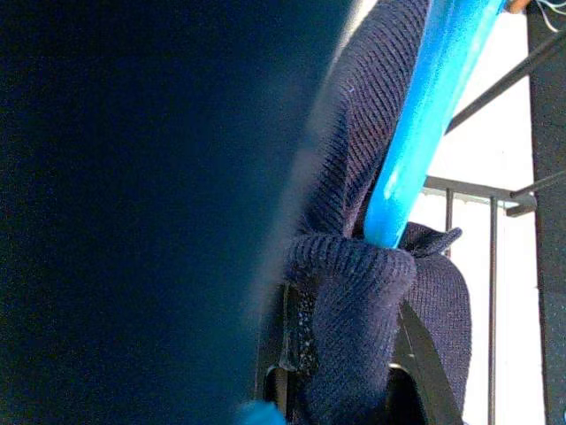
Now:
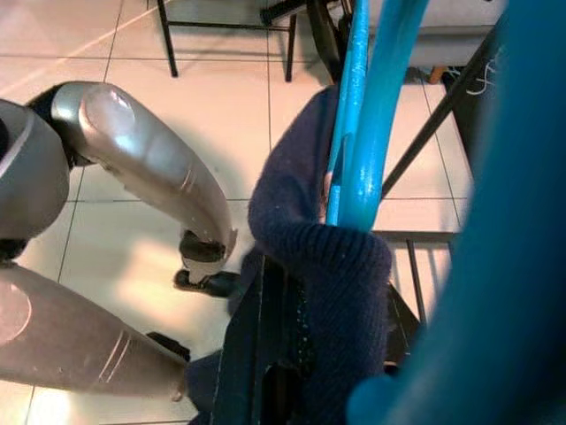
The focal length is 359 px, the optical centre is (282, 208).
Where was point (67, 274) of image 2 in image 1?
hidden
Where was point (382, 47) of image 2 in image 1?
moved
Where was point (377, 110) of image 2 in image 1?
moved
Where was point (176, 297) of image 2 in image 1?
hidden
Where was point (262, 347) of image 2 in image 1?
on the gripper
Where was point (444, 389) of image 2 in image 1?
on the gripper
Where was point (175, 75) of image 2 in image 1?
out of view
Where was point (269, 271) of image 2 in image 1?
on the gripper
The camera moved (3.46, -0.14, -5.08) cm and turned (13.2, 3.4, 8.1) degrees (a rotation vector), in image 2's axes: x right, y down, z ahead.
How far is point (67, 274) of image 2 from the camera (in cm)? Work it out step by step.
Same point in image 1: hidden, so can't triangulate
Estimated depth ≈ 86.1 cm
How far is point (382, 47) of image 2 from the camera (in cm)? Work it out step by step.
Same point in image 1: it moved, so can't triangulate
Estimated depth ≈ 6.2 cm
